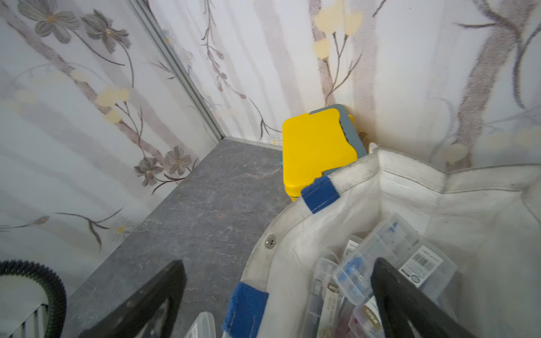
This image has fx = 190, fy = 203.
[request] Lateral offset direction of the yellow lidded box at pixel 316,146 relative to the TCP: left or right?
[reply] Right
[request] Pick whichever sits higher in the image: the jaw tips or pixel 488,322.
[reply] The jaw tips
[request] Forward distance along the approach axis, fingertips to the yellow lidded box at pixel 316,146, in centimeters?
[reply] 30.1 cm
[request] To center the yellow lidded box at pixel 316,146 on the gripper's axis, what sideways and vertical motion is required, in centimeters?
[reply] 8.2 cm to the right and 5.5 cm down
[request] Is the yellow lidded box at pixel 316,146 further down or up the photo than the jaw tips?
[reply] Up
